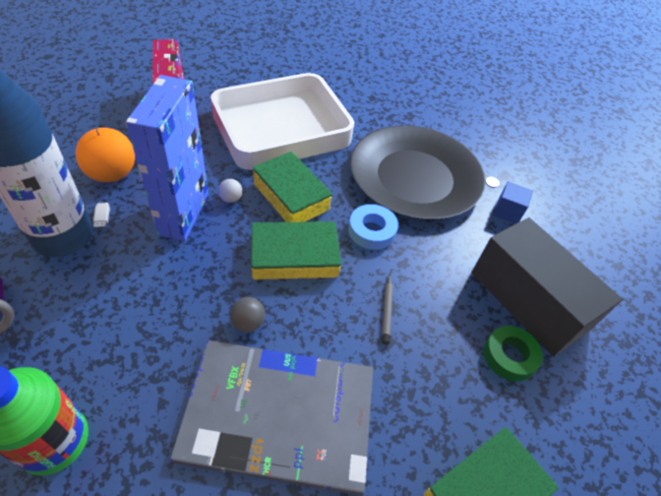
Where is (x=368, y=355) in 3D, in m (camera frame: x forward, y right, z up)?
(0.553, 0.043, -0.123)

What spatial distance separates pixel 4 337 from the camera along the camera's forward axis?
52.3cm

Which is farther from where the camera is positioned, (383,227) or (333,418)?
(383,227)

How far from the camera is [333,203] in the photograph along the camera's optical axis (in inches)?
27.42

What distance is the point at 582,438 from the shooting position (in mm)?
519

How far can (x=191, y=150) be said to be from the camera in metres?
0.58

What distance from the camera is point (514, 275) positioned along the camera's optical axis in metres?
0.57

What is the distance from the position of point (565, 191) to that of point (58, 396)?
72.2 cm

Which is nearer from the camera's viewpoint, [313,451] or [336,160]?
[313,451]

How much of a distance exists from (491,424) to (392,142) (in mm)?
446

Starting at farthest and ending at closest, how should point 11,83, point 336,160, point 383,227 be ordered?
point 336,160 → point 383,227 → point 11,83

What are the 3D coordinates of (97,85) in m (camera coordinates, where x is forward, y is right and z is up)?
(0.817, -0.399, 0.279)

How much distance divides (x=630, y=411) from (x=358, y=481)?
12.46 inches

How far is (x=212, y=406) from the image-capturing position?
487 millimetres

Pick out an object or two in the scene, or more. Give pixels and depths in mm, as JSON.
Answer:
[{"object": "book", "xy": [278, 417], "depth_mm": 487}, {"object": "box", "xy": [543, 285], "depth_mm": 547}]

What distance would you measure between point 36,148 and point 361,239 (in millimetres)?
386

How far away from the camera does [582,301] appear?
1.766 ft

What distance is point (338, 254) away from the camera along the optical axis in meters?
0.60
